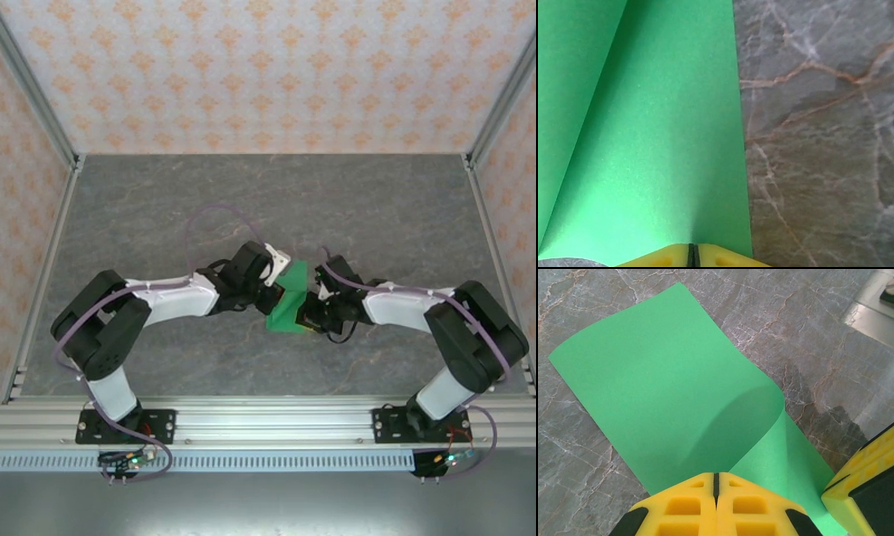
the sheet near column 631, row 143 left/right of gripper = left
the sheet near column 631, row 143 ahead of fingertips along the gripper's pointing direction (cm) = 0.9
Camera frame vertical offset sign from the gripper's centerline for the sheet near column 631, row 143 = up
